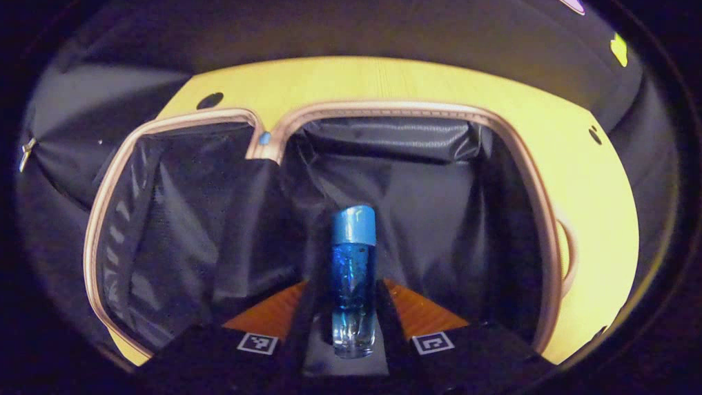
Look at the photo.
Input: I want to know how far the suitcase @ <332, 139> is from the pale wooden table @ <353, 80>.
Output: approx. 0.181 meters
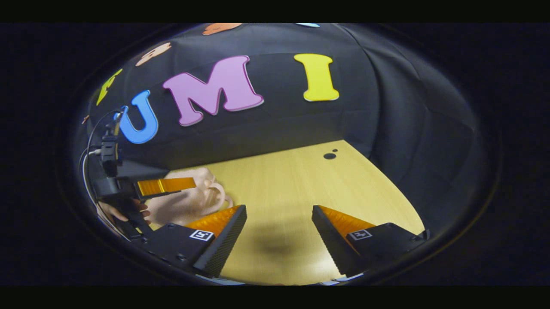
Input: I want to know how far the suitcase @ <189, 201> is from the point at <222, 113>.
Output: approx. 0.386 meters
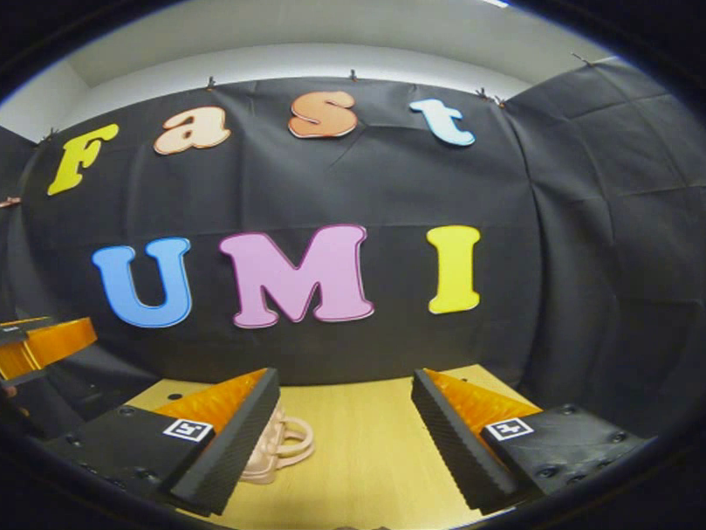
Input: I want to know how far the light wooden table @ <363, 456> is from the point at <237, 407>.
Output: approx. 0.529 meters
